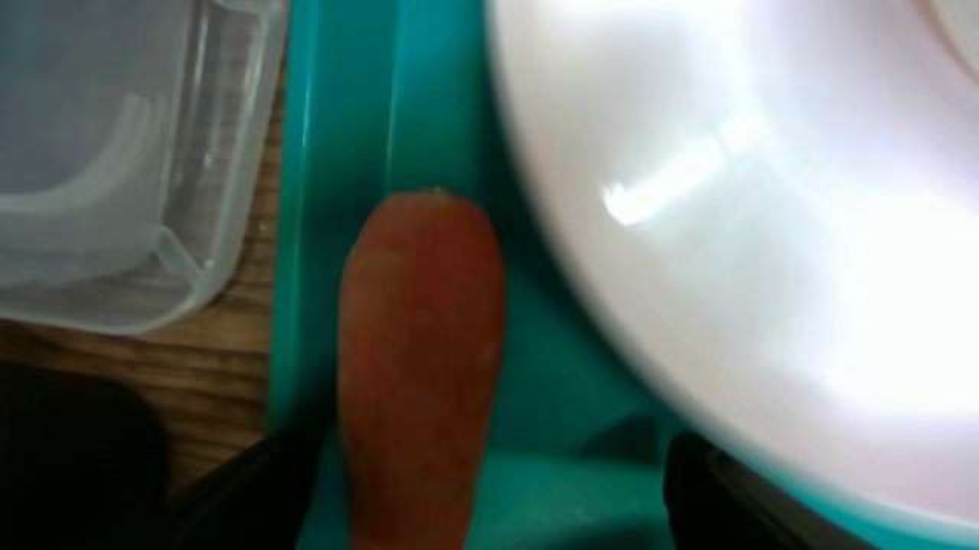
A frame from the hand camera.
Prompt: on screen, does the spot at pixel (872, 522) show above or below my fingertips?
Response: below

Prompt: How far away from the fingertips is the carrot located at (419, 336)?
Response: 0.030 metres

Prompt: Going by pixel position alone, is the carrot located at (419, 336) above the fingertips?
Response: yes

